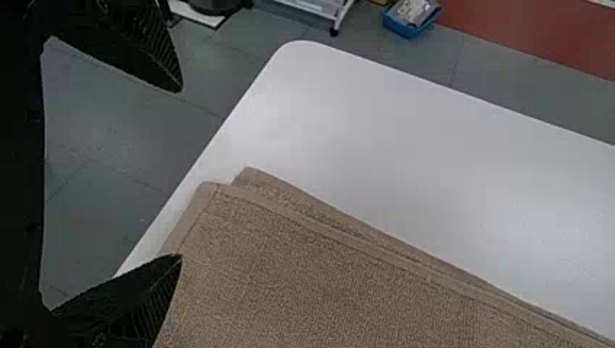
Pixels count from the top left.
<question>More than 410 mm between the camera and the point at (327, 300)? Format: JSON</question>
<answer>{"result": false}</answer>
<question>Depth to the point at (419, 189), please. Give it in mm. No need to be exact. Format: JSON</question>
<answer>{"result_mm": 289}</answer>
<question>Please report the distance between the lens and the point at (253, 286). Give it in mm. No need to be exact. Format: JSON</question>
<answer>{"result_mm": 231}</answer>
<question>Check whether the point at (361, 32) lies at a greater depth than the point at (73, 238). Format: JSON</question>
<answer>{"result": true}</answer>
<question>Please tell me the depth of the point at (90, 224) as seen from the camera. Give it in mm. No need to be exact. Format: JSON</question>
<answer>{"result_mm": 1069}</answer>
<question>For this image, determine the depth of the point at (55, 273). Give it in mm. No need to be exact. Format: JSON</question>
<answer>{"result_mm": 976}</answer>
